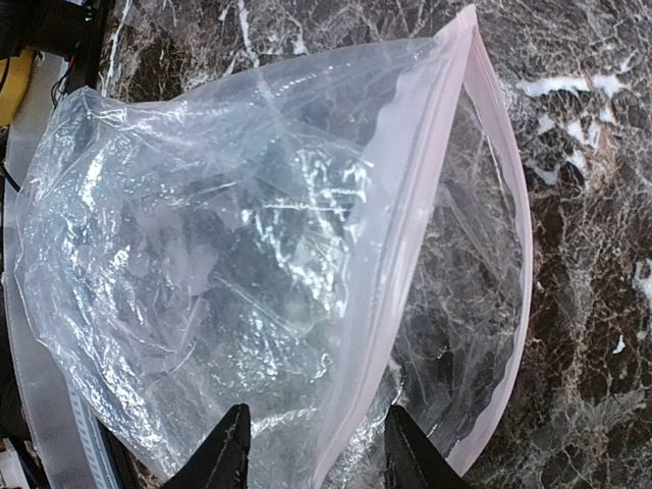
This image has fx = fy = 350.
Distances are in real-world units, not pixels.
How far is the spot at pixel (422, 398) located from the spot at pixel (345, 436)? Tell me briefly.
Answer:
Looks like 3.6 cm.
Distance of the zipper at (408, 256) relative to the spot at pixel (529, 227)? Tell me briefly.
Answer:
Close to 4.2 cm.
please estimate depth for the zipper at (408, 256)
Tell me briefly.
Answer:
Close to 11.3 cm.
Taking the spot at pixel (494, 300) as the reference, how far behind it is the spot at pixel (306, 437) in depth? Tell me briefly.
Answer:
About 4.0 cm further away.
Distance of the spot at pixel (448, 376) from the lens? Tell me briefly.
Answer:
Around 10.9 cm.
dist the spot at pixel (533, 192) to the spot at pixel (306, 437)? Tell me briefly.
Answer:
Looks like 13.6 cm.
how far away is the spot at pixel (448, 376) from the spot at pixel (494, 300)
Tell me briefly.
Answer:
Somewhere around 3.1 cm.
